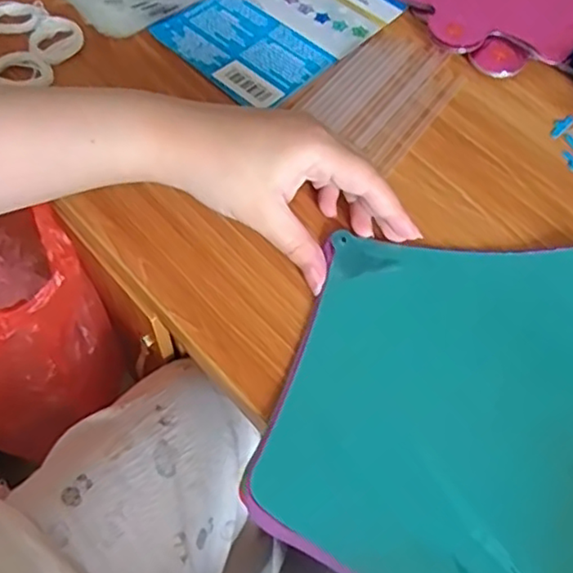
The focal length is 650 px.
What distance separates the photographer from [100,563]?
1.665ft

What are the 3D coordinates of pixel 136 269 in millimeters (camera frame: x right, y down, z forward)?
(-88, -10, 387)

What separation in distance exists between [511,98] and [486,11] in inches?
3.12

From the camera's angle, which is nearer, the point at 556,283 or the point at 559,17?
the point at 556,283

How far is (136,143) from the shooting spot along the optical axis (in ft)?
1.128

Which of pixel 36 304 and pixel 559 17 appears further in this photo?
pixel 36 304

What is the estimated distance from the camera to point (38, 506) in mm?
530

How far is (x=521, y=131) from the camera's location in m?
0.457

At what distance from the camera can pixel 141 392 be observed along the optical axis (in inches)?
24.51

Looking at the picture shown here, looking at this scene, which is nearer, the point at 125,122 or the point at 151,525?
the point at 125,122

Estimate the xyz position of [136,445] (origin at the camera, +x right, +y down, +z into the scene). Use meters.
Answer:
(-0.126, 0.134, 0.563)

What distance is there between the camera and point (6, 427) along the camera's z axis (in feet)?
2.216

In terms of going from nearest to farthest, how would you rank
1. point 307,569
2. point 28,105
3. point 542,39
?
point 28,105 < point 542,39 < point 307,569

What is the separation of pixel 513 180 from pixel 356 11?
198mm

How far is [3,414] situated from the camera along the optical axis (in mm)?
668

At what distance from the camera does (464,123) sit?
1.498ft

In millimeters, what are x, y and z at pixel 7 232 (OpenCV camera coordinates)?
(-290, -57, 690)

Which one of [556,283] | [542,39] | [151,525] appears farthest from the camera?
[151,525]

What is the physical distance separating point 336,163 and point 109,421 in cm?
34.9

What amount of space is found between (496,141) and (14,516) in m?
0.454

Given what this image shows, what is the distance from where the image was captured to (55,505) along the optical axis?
52.6cm

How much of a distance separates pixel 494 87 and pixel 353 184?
0.623ft

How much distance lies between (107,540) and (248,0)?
43.9cm
